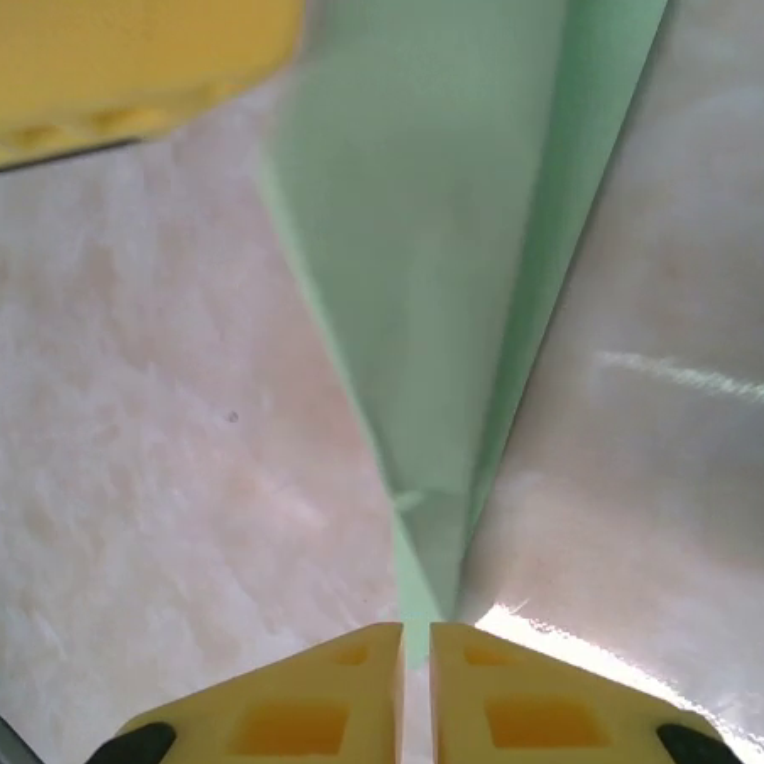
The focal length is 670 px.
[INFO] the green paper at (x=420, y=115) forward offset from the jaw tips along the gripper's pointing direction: 10.3 centimeters
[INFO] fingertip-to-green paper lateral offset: 0.1 centimeters right
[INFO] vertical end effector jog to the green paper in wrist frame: 6.5 centimeters up
